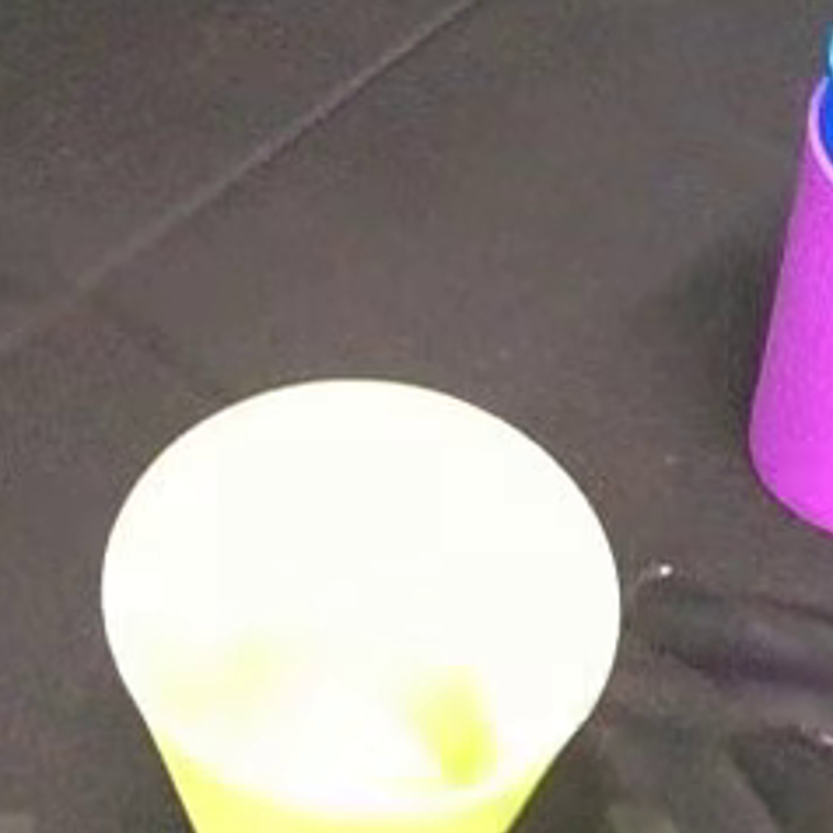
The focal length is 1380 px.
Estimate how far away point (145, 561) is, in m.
0.18
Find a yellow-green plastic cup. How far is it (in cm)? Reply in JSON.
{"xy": [362, 593], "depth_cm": 20.8}
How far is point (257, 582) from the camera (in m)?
0.20
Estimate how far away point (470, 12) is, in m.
0.39
